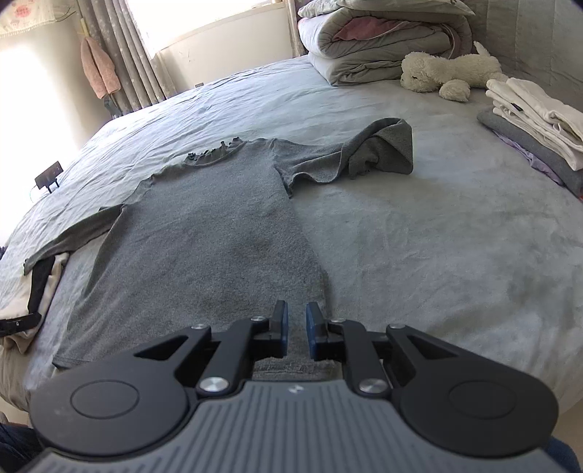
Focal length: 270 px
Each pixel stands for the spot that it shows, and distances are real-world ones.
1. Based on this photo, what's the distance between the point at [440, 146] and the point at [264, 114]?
0.449 m
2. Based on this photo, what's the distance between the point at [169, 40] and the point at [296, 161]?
2.632 m
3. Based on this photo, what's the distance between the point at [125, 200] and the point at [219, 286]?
0.396 m
